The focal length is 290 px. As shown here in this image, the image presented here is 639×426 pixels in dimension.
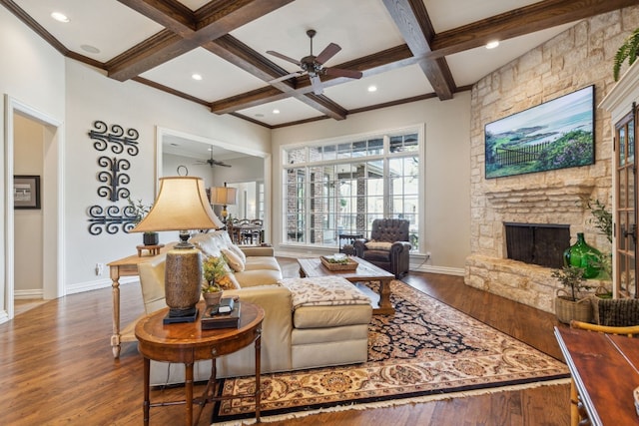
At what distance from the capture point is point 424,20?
3.22m

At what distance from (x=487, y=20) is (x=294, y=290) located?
3.59 m

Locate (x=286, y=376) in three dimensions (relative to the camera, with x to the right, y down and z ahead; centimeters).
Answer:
(-23, 115, 205)

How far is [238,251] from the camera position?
3.64 meters

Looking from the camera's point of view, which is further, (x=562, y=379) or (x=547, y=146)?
(x=547, y=146)

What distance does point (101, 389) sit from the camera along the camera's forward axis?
192 cm

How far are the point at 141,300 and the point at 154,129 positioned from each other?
2923mm

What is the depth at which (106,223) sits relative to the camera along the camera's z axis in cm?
443

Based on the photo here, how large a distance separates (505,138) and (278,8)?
356 centimetres

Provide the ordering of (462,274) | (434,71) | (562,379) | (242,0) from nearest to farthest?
(562,379)
(242,0)
(434,71)
(462,274)

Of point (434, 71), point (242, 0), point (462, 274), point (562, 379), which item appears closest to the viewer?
point (562, 379)

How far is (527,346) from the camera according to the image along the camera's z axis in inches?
97.7

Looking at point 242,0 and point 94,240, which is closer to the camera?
point 242,0

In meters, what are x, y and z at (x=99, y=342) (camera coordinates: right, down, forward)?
(-1.93, 1.14, 2.58)

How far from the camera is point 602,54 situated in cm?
311

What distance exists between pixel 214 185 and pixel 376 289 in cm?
804

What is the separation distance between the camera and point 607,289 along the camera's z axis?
299 centimetres

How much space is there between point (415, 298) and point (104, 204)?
4720 mm

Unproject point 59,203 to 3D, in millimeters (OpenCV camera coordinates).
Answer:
(-3486, -134, 3934)

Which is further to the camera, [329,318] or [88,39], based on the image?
[88,39]

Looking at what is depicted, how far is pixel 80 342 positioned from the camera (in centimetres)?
258

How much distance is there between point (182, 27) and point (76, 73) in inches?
86.1

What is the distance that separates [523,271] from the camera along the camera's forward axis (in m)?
3.73
